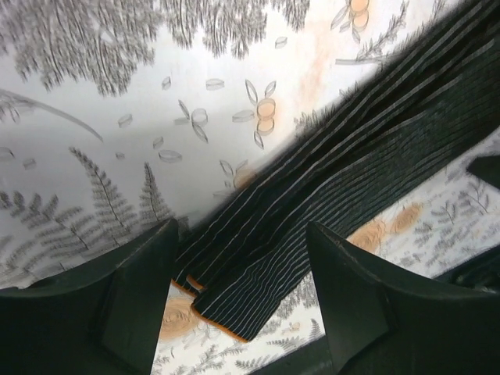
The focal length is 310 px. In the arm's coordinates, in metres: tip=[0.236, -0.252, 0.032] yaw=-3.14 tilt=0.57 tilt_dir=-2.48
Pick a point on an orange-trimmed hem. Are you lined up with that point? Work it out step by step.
Orange-trimmed hem: at (200, 316)
Going straight down, the gripper lands at: (231, 214)
Gap right in the image ≈ -0.024 m
Gap up in the image ≈ -0.061 m
Image right, in the arm's axes = (cos(yaw), sin(yaw)) = (cos(-3.14), sin(-3.14)) = (-1.000, -0.002)
Image up, in the arm's axes = (-sin(yaw), cos(yaw)) = (0.002, -1.000)
Move = gap right × image right + gap up × image up = -0.024 × (-1.000, -0.002) + (-0.061) × (0.002, -1.000) = (0.024, 0.061) m
Goal = tip + move = (0.236, -0.252) + (0.024, 0.061) = (0.260, -0.191) m
Length of the move = √(0.024² + 0.061²) = 0.066 m
Lined up (within 0.02 m)? 0.066 ≥ 0.02, so no
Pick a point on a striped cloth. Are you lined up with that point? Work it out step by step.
Striped cloth: at (424, 111)
Going straight down, the gripper lands at: (231, 214)
Gap right in the image ≈ 0.114 m
Gap up in the image ≈ 0.043 m
Image right, in the arm's axes = (cos(yaw), sin(yaw)) = (cos(-3.14), sin(-3.14)) = (-1.000, -0.002)
Image up, in the arm's axes = (-sin(yaw), cos(yaw)) = (0.002, -1.000)
Move = gap right × image right + gap up × image up = 0.114 × (-1.000, -0.002) + 0.043 × (0.002, -1.000) = (-0.114, -0.043) m
Goal = tip + move = (0.236, -0.252) + (-0.114, -0.043) = (0.122, -0.295) m
Length of the move = √((-0.114)² + (-0.043)²) = 0.122 m
Lined up (within 0.02 m)? 0.122 ≥ 0.02, so no
